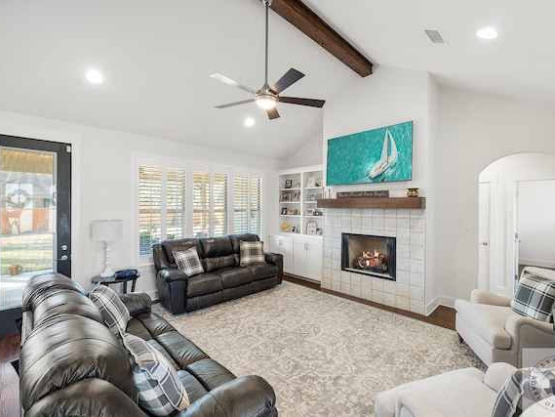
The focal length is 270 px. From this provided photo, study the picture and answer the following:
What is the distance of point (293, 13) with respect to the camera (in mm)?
2947

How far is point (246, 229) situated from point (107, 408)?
5161mm

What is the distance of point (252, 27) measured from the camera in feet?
10.5

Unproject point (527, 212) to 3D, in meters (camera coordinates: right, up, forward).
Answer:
(6.27, -0.10, 6.60)

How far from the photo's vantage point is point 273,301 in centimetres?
433

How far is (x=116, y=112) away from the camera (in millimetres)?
3904

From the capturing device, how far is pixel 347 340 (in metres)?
3.08

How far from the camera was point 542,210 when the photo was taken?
21.1 ft

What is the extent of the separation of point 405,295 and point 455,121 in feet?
9.01

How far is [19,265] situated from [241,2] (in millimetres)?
4036

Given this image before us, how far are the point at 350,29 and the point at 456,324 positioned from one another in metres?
3.63

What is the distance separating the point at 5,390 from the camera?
2406mm

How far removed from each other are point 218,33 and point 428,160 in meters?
3.25

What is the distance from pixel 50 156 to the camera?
3687mm

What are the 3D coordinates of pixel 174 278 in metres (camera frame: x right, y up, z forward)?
(-1.43, -0.97, 3.83)

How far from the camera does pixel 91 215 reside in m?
4.01

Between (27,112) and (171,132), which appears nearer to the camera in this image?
(27,112)

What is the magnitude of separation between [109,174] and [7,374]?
2.58m

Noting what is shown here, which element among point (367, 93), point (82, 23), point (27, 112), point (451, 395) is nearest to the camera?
point (451, 395)

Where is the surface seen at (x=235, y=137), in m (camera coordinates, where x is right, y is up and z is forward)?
(-0.80, 1.37, 5.29)

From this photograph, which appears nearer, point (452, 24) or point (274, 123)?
point (452, 24)

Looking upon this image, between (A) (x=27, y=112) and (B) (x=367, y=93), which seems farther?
(B) (x=367, y=93)

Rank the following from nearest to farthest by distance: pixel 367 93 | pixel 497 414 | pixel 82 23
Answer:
1. pixel 497 414
2. pixel 82 23
3. pixel 367 93
